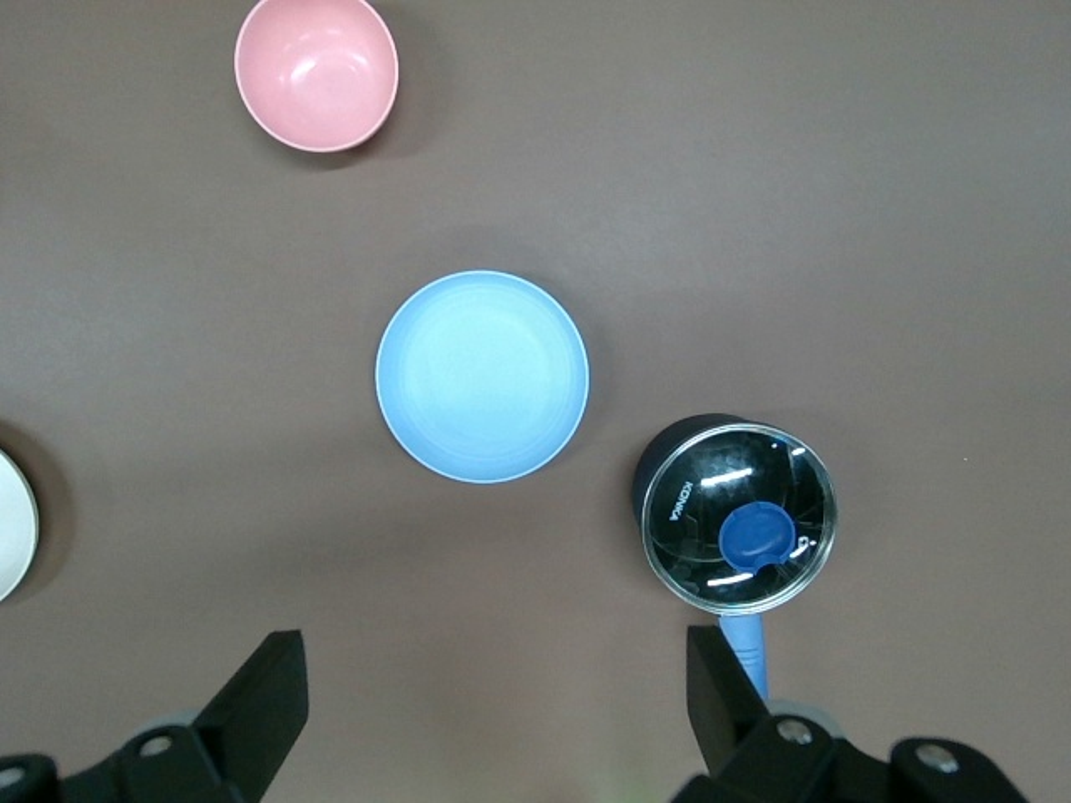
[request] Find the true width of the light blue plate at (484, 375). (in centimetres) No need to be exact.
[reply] 20 cm.
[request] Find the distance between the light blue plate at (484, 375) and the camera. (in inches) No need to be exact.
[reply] 25 in.
